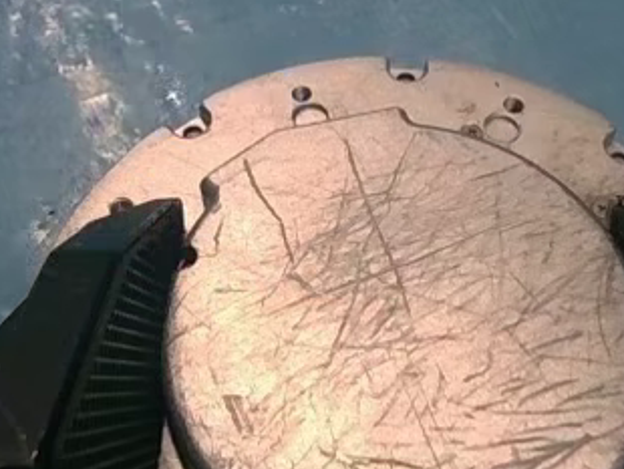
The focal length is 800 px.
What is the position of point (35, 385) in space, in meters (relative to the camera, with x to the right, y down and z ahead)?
(-0.023, 0.012, 0.068)

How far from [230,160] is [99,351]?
3.9cm

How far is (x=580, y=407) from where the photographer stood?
8.5cm

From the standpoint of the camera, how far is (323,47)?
0.575 feet

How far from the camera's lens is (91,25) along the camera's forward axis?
0.17 metres

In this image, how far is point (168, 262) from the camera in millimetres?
95

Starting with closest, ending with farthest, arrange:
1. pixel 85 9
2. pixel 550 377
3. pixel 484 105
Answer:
pixel 550 377 → pixel 484 105 → pixel 85 9

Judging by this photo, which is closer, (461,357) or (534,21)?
(461,357)

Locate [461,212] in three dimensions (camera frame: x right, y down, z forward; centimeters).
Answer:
(1.8, -0.3, 9.8)

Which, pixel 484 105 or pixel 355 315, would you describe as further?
pixel 484 105

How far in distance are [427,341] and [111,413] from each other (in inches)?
1.35

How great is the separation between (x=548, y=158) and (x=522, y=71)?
7.2cm

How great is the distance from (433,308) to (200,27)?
0.11m

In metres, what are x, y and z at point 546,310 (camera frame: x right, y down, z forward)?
(0.026, 0.008, 0.091)

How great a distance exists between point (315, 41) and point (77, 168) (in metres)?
0.06

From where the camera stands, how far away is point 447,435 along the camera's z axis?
8.4 centimetres

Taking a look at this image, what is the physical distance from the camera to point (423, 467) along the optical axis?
82 millimetres

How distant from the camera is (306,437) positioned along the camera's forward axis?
0.277 ft

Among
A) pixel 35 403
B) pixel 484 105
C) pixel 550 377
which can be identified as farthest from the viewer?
pixel 484 105

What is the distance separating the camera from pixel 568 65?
17.6cm

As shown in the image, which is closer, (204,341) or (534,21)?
(204,341)

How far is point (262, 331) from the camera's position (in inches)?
3.59
